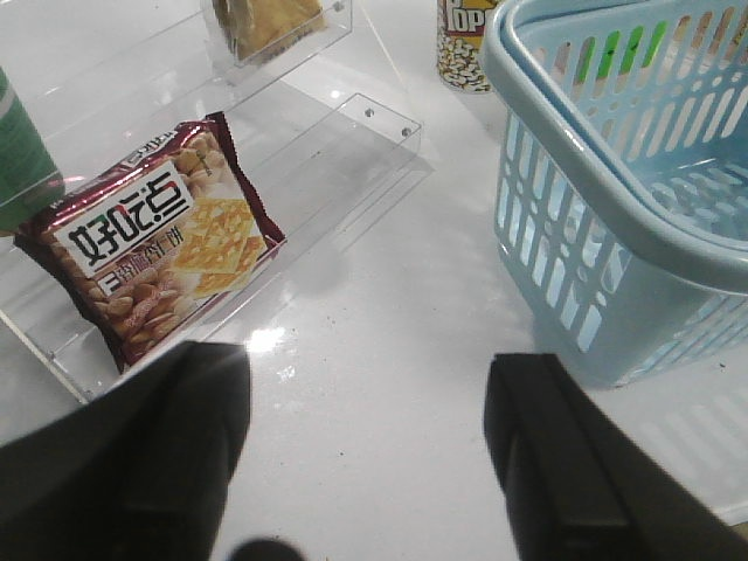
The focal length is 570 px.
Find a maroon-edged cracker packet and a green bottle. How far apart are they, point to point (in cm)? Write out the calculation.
Maroon-edged cracker packet: at (170, 233), depth ≈ 37.2 cm
Green bottle: at (32, 184), depth ≈ 34.0 cm
Gap across the image ≈ 7.5 cm
Depth gap = 37.2 − 34.0 = 3.2 cm
Straight-line distance = √(gap across the image² + depth gap²) = √(7.5² + 3.2²) = 8.2 cm
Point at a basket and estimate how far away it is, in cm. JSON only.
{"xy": [622, 203], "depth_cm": 25.5}
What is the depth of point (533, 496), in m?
0.081
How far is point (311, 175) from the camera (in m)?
0.530
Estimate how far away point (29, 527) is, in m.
0.061
